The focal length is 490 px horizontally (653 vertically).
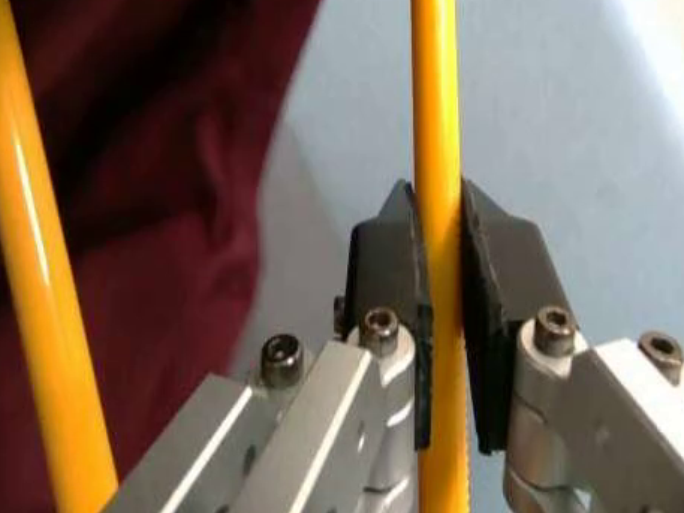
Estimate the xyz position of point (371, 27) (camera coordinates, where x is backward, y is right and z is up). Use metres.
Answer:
(-0.510, 0.033, 0.184)

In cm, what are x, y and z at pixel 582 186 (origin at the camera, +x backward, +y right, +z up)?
(-44.1, 23.0, 5.0)

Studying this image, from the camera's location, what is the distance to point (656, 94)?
0.411 meters

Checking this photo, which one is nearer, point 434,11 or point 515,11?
point 434,11

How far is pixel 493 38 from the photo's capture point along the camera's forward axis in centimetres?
46.1

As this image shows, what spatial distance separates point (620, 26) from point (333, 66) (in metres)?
0.290

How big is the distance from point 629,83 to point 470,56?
5.87 inches

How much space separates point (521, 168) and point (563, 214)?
0.052 m

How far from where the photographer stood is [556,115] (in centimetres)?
44.4

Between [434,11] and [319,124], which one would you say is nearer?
[434,11]

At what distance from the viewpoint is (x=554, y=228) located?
454mm

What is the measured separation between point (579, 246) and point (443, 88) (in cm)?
38.7

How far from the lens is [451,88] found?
0.118 m

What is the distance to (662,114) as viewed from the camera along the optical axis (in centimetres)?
40.9

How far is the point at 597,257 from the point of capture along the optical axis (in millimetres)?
440

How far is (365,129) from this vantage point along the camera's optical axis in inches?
20.61

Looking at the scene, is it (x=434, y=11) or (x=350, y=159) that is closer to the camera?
(x=434, y=11)

